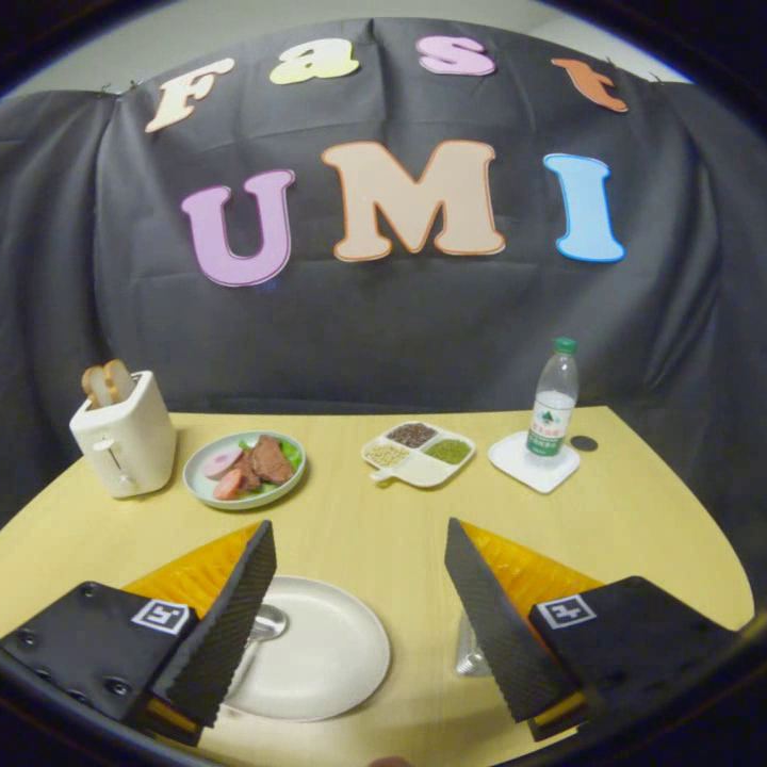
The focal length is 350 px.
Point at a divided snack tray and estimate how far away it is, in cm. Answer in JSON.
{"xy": [412, 467], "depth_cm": 53.5}
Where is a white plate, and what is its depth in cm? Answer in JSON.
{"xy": [199, 483], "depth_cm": 52.1}
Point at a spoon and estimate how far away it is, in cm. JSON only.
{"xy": [270, 621], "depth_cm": 27.5}
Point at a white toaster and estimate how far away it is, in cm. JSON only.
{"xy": [124, 429], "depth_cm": 43.7}
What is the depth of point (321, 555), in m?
0.39
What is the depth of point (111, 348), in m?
0.86
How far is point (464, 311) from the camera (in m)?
0.71
